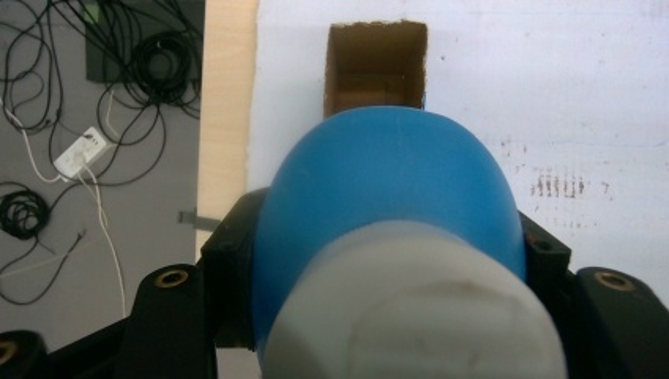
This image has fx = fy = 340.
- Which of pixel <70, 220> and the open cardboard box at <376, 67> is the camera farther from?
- pixel <70, 220>
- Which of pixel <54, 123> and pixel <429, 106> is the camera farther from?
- pixel <54, 123>
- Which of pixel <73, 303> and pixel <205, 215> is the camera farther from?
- pixel <73, 303>
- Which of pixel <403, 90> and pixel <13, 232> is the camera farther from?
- pixel <13, 232>
